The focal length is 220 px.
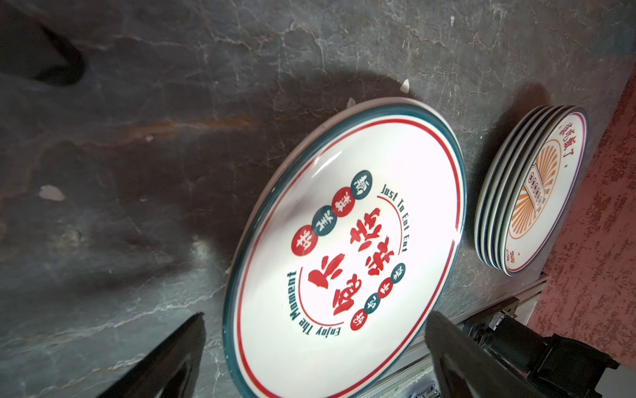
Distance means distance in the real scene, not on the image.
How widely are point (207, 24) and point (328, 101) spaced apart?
6.6 cm

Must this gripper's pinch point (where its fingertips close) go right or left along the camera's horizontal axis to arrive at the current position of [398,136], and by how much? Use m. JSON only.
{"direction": "right", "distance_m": 0.050}

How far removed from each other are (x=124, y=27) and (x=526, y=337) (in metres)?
0.54

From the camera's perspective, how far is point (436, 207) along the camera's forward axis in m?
0.18

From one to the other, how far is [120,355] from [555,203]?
1.507ft

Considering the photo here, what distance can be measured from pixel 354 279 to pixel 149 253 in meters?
0.13

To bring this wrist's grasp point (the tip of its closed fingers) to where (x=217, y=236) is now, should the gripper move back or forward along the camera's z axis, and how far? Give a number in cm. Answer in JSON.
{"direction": "forward", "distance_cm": 2.6}

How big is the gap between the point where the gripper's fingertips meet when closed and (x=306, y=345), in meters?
0.07

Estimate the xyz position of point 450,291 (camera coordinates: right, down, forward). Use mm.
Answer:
(177, 115, 293)

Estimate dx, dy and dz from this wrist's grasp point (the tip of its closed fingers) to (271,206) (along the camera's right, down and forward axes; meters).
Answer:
(-0.020, -0.047, 0.009)

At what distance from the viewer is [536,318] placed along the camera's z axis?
1.920ft

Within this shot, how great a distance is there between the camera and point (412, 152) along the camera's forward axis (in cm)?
14.7

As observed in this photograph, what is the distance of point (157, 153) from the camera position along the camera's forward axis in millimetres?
97

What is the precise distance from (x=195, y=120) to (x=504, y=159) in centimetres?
26.0

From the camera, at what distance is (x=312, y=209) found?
0.12m

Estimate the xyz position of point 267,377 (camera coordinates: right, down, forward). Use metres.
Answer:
(-0.029, 0.099, 0.132)

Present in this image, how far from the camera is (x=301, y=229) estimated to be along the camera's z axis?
4.94 inches

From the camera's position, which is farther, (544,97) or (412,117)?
(544,97)

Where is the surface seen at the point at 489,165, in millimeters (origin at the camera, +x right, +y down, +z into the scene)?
(195, -34, 250)

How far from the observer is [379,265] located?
0.18 m

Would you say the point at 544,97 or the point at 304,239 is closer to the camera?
the point at 304,239

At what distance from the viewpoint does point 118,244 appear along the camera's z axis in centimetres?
9.9

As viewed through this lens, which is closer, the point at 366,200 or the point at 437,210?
the point at 366,200

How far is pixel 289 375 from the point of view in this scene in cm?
14.5

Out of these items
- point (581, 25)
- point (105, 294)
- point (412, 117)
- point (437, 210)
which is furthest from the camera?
point (581, 25)

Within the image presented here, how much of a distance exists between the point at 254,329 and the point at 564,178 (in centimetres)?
40.2

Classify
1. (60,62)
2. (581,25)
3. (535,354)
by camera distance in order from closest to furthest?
(60,62)
(581,25)
(535,354)
